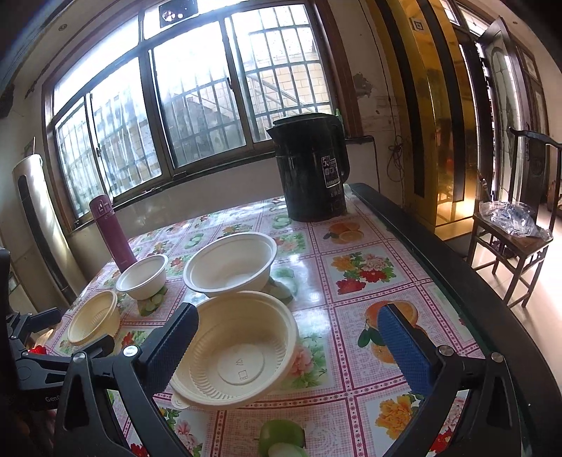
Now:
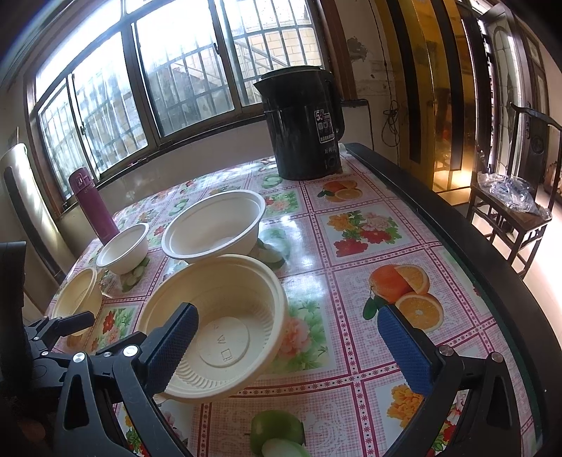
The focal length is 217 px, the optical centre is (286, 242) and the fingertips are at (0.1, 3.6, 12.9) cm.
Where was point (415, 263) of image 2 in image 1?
[406, 298]
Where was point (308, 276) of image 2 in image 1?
[313, 311]
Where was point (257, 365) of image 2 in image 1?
[269, 383]
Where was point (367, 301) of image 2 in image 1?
[362, 332]
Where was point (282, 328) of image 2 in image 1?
[293, 352]
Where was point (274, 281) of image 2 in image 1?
[286, 312]
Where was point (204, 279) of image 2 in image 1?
[223, 311]
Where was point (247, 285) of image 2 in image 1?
[262, 317]
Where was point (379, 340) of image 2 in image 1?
[371, 364]
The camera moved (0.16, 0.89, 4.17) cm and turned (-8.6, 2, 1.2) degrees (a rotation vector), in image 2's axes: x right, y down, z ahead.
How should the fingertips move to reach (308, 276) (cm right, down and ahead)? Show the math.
Match in image 1: (313, 311)
Lens distortion: small
With the camera's turn undone = (313, 311) rotated by (8.6, -2, -1.2) degrees = (306, 276)
Parallax in x = 306 − 308 = -2 px, too small to triangulate
Depth by eye ≈ 23.5 cm
Right of the camera = (x − centre x) × depth ÷ focal length = (308 − 286) × 23.5 ÷ 217 = 2.4 cm
Down from the camera = (y − centre y) × depth ÷ focal length = (276 − 242) × 23.5 ÷ 217 = 3.7 cm
Offset = (right, down, depth) − fingertips = (2.4, 3.7, 23.5) − (0.1, 3.6, 12.9) = (2.3, 0.1, 10.6) cm
Between the fingers? no
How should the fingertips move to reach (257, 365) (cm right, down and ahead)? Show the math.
Match in image 1: (269, 383)
Lens distortion: too large to triangulate
Depth by eye ≈ 11.8 cm
Right of the camera ≈ -1.8 cm
Down from the camera ≈ 7.6 cm
Offset = (right, down, depth) − fingertips = (-1.8, 7.6, 11.8) − (0.1, 3.6, 12.9) = (-1.9, 4.0, -1.1) cm
Between the fingers? no
